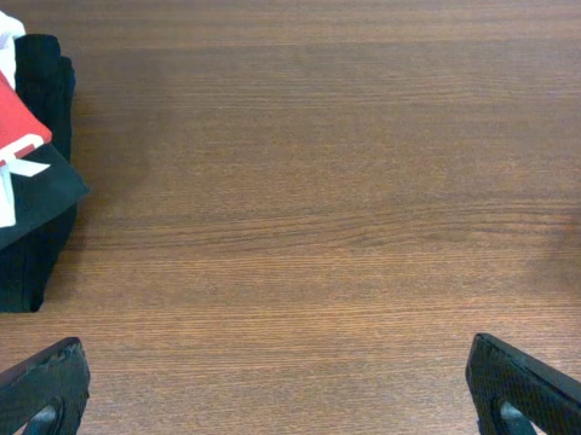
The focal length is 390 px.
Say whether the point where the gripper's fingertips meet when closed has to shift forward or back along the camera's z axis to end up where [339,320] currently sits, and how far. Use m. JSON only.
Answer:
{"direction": "forward", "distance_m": 0.238}

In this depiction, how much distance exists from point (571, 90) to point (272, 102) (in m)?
0.351

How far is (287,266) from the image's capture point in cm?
35.4

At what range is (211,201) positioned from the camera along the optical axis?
15.07 inches

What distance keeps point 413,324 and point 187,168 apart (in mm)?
261

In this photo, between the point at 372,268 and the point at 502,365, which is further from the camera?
the point at 372,268

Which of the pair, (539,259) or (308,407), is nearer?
(308,407)

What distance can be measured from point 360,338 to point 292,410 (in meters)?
0.078

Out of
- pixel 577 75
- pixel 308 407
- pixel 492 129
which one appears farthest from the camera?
pixel 577 75

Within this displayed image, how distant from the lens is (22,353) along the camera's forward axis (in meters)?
0.311

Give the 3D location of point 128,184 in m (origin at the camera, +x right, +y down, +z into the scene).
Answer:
(-0.162, -0.033, 0.389)

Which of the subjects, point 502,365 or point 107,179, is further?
point 107,179

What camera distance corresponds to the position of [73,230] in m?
0.364

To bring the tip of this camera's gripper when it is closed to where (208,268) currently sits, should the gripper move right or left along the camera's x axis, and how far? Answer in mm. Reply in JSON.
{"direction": "left", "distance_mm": 70}

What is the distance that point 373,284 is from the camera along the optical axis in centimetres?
34.9

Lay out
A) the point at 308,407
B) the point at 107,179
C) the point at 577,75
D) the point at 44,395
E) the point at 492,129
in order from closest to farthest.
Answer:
the point at 44,395 → the point at 308,407 → the point at 107,179 → the point at 492,129 → the point at 577,75

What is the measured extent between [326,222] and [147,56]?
30.6cm

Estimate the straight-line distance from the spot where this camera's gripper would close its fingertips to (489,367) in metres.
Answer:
0.048

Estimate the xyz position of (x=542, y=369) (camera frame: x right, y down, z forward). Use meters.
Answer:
(0.048, 0.029, 0.075)

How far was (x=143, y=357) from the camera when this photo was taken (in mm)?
314

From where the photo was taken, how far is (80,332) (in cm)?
32.1

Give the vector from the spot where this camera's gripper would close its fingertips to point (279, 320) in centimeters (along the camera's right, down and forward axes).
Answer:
(-0.7, 5.3, 23.6)

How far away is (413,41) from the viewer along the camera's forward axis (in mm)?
496

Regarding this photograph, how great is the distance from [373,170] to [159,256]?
226 millimetres

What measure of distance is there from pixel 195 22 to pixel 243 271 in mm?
346

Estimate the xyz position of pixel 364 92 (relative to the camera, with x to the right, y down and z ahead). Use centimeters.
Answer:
(8.5, -14.4, 45.4)

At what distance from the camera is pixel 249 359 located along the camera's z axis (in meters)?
0.316
